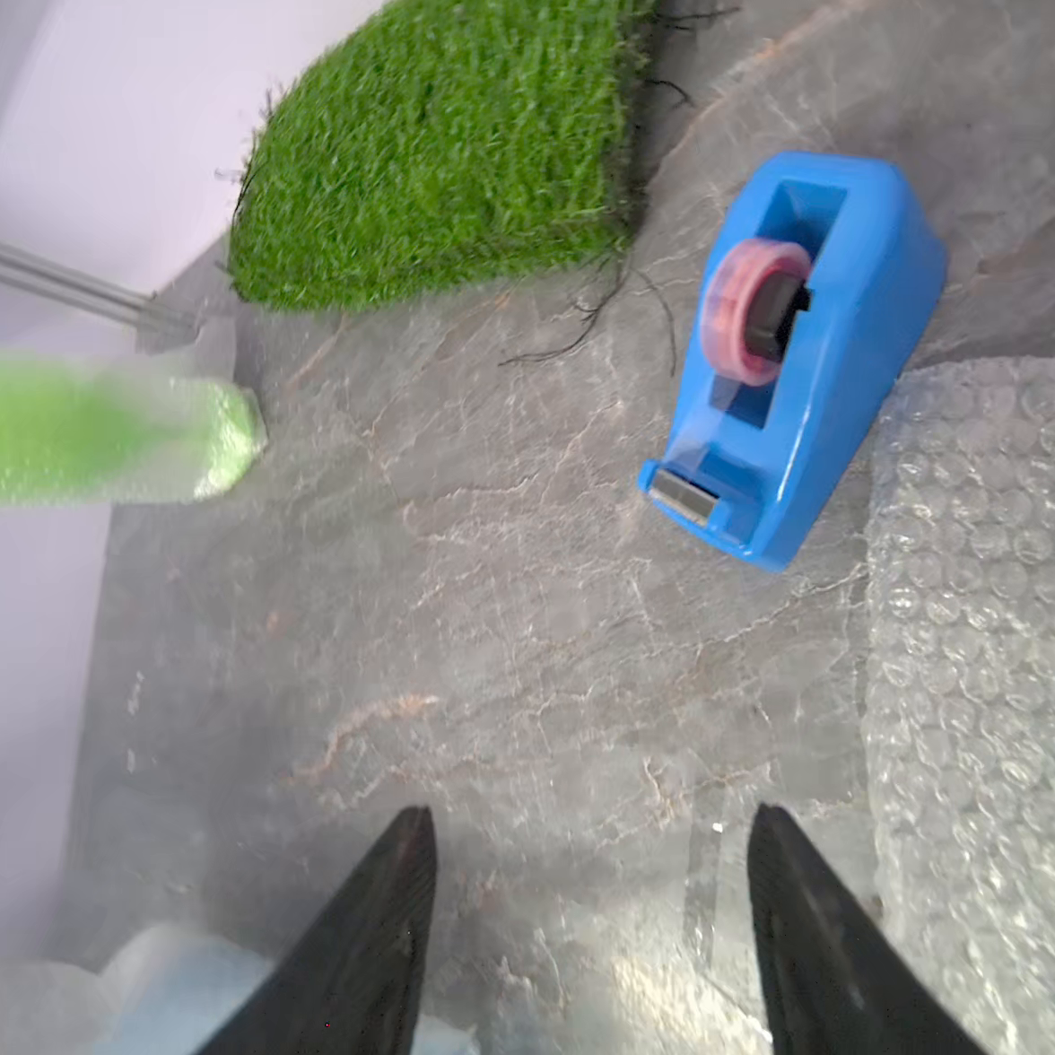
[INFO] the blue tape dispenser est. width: 7 centimeters
